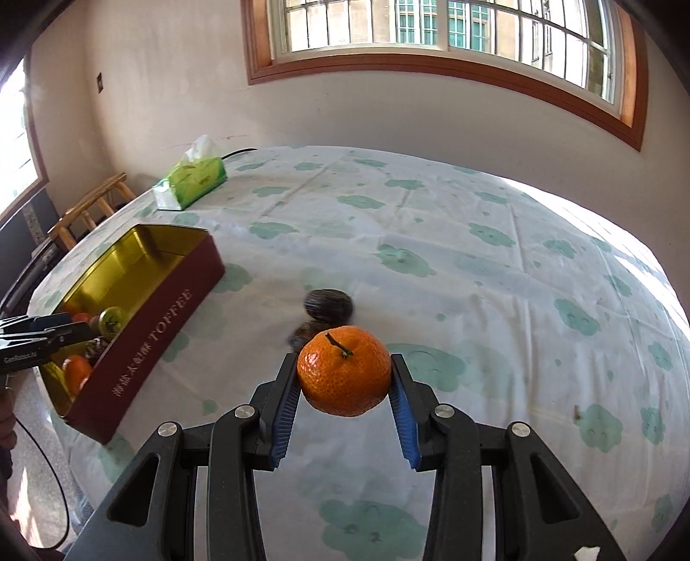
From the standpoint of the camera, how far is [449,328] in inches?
8.12

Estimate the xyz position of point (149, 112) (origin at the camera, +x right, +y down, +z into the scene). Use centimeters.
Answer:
(-126.5, -118.0, 106.7)

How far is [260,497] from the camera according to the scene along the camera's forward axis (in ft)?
0.398

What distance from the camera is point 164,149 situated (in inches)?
49.12

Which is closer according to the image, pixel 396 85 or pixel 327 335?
pixel 327 335

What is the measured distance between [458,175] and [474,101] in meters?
0.445

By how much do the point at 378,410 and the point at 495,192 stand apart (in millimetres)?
429

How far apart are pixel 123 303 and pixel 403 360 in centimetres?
32.1

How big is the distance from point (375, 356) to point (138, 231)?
0.369 meters

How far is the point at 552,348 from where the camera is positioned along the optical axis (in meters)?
0.180

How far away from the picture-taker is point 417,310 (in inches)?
8.71

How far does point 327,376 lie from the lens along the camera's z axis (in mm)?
95

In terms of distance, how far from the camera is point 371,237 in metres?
0.296

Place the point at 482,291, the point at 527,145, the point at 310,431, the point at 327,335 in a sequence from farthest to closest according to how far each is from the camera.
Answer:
1. the point at 527,145
2. the point at 482,291
3. the point at 310,431
4. the point at 327,335

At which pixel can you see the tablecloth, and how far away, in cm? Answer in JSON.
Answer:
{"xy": [496, 276], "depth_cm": 24.6}

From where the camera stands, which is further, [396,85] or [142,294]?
[396,85]

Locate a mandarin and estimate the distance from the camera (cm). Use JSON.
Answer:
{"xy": [344, 370], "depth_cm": 9.5}

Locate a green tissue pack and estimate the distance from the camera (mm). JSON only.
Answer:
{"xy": [192, 181], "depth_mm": 395}

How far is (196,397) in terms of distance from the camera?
0.169m

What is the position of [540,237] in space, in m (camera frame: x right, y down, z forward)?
(0.285, -0.081, 0.300)
